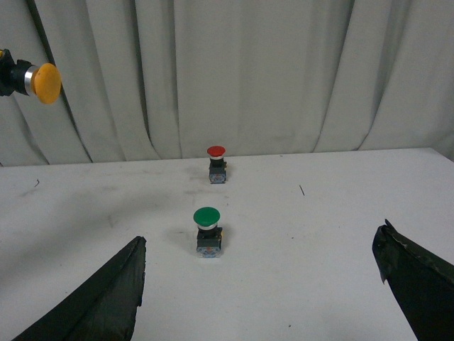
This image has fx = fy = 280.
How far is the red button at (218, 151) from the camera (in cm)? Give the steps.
Actual span ≈ 3.7 cm
Edges: (207, 151), (225, 151)
Apparent span = 225 - 207 = 18 px
Distance from the camera = focal length · actual span / apparent span = 280 · 3.7 / 18 = 57.6 cm
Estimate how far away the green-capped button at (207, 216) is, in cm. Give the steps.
Actual span ≈ 3.6 cm
Edges: (194, 216), (219, 216)
Apparent span = 219 - 194 = 25 px
Distance from the camera = focal length · actual span / apparent span = 280 · 3.6 / 25 = 40.3 cm
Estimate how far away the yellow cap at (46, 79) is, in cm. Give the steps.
Actual span ≈ 4.1 cm
Edges: (46, 63), (46, 103)
Apparent span = 103 - 63 = 40 px
Distance from the camera = focal length · actual span / apparent span = 280 · 4.1 / 40 = 28.7 cm
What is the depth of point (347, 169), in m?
0.651
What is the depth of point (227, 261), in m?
0.427
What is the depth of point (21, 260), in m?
0.442
